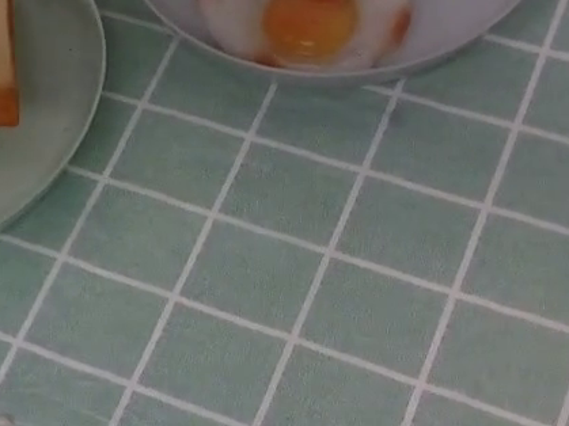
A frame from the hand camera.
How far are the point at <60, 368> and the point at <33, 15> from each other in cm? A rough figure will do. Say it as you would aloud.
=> Seventeen centimetres.
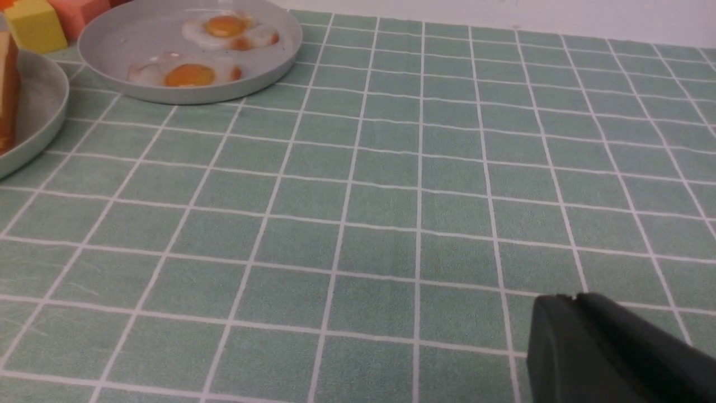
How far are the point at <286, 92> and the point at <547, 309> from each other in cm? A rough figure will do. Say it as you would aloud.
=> Thirty-six centimetres.
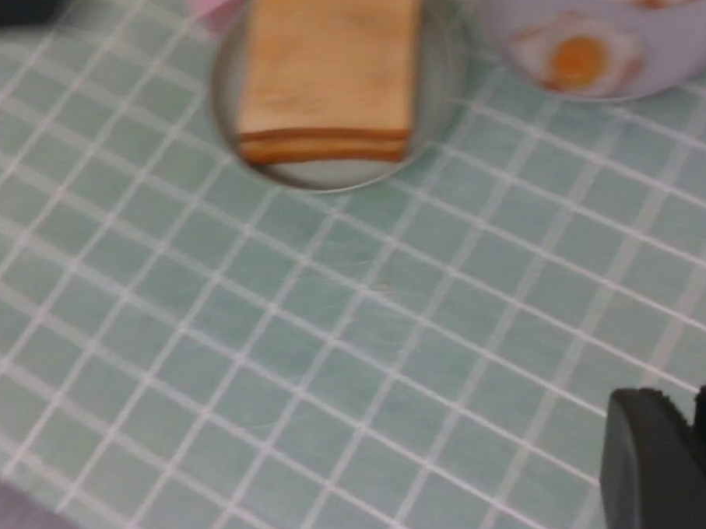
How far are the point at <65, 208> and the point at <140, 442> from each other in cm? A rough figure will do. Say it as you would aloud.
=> Nineteen centimetres.
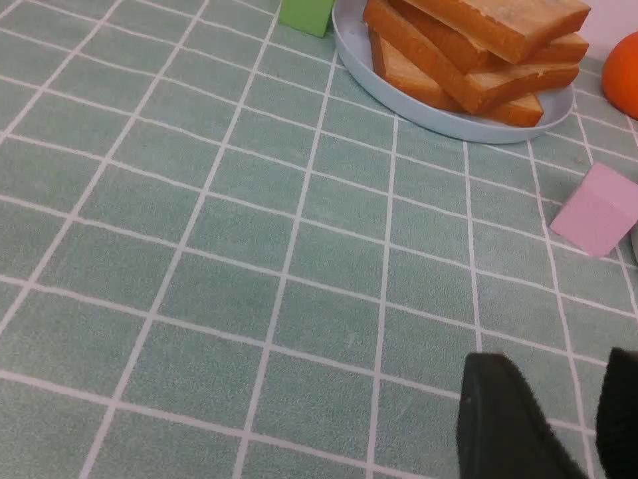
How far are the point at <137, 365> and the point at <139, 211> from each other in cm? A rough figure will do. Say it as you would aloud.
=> Eight centimetres.
